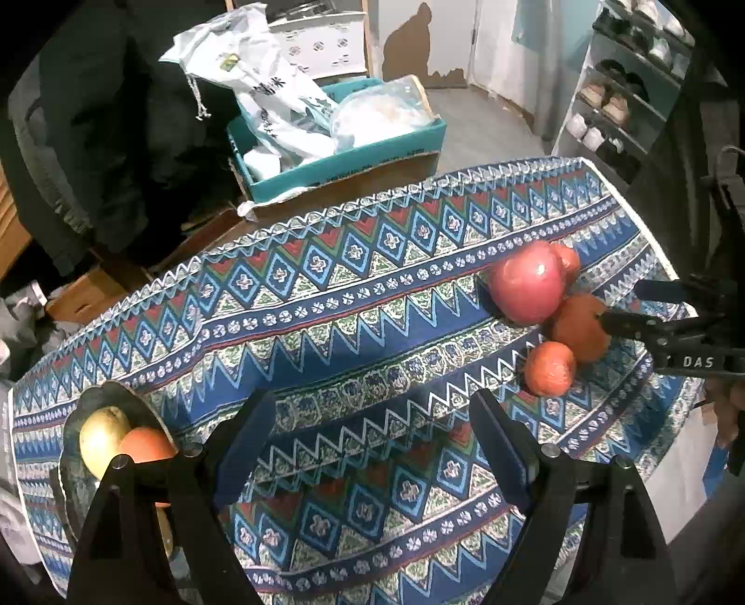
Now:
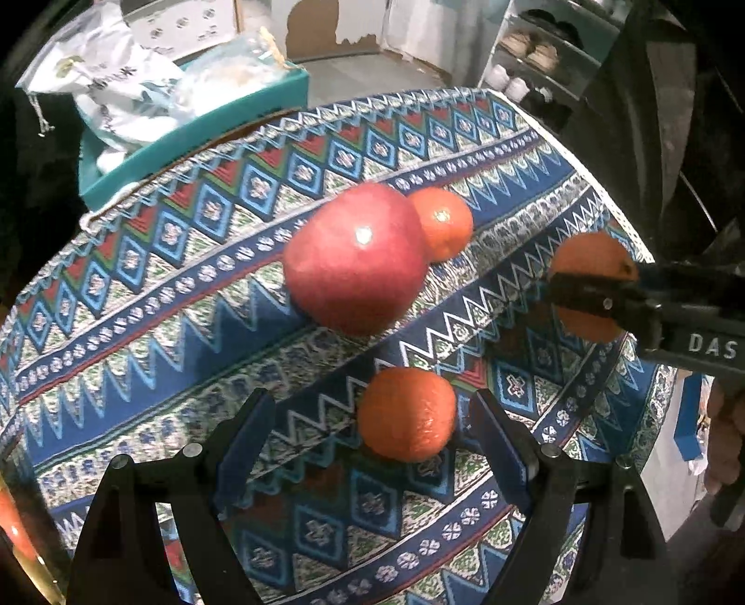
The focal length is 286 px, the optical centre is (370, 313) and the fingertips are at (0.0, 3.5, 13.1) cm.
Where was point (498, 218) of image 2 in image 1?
[589, 264]
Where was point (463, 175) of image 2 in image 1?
[569, 232]
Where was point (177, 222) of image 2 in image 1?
[395, 234]
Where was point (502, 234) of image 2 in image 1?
[591, 276]
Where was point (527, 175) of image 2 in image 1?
[608, 234]
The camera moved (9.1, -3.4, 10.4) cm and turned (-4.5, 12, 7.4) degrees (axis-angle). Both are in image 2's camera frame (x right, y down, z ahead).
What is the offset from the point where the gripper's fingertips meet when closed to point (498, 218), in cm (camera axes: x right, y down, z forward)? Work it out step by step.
In image 1: (589, 264)
Lens distortion: too large to triangulate
Estimated depth ≈ 21.0 cm
Right of the camera ≈ 10.6 cm
Down from the camera ≈ -7.9 cm
From the fingertips = (right, down, depth) - fingertips = (10.6, -7.9, 21.0) - (0.0, 3.5, 13.1) = (10.6, -11.4, 7.9) cm
Between the fingers? no
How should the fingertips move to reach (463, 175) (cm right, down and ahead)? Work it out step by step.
In image 1: (569, 232)
Lens distortion: too large to triangulate
Estimated depth ≈ 22.1 cm
Right of the camera ≈ 8.2 cm
Down from the camera ≈ -12.2 cm
From the fingertips = (right, down, depth) - fingertips = (8.2, -12.2, 22.1) - (0.0, 3.5, 13.1) = (8.2, -15.7, 9.0) cm
Between the fingers? no
